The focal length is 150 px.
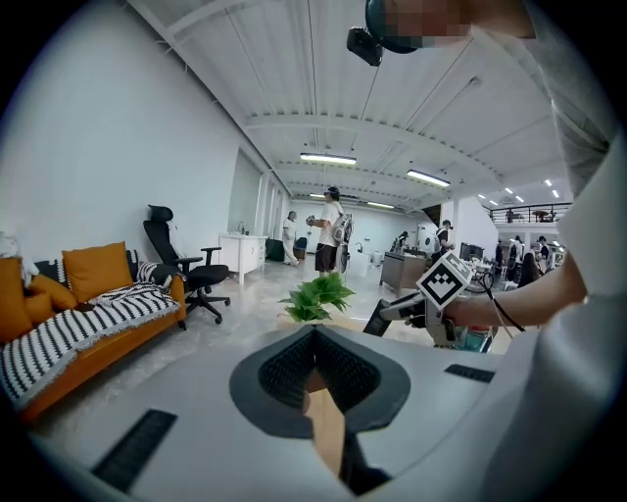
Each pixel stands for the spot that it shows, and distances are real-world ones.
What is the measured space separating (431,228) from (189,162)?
6717mm

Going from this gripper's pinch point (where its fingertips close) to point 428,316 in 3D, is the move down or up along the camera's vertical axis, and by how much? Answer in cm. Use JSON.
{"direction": "down", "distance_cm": 5.9}

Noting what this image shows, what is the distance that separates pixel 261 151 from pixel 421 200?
5.418 metres

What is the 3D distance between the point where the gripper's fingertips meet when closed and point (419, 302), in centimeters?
24.0

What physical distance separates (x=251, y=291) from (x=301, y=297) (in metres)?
1.755

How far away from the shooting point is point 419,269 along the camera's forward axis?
2.246 metres

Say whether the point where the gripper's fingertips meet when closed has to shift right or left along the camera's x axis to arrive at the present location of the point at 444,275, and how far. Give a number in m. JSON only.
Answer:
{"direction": "right", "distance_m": 0.210}

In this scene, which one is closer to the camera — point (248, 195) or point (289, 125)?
point (289, 125)

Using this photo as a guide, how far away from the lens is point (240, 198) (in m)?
2.926

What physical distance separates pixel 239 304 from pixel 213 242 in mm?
1118

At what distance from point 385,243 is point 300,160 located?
389.0 centimetres

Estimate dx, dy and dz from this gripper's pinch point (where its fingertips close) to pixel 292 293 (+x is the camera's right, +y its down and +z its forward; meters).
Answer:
(-0.085, 0.107, 0.468)

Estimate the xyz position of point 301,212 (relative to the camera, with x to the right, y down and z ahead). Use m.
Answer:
(-0.394, -1.565, 5.473)

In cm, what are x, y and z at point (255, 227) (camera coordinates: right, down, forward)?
(-155.7, -70.8, 390.8)

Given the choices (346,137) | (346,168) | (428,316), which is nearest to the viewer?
(428,316)

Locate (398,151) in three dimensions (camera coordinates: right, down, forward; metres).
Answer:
(1.820, -2.150, 2.487)

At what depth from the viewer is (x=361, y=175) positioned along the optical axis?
376.6cm

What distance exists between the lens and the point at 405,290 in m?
2.634

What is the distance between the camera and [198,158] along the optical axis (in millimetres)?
1441

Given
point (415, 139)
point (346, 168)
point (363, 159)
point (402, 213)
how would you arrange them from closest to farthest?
point (415, 139) → point (363, 159) → point (346, 168) → point (402, 213)

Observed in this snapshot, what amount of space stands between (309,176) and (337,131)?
2363 mm

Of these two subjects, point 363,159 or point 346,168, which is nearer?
point 363,159

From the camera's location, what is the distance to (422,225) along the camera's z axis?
4601 millimetres

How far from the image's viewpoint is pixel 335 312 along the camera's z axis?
1754 millimetres

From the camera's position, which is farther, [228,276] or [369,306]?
[228,276]

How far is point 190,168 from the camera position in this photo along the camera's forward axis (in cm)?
136.8

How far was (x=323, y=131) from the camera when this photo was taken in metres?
2.333
